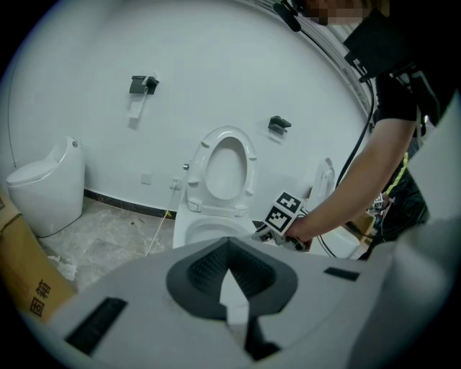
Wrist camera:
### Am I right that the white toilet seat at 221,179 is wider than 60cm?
nope

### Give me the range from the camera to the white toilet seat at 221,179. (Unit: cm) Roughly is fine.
The estimated depth of the white toilet seat at 221,179 from the camera is 57cm.

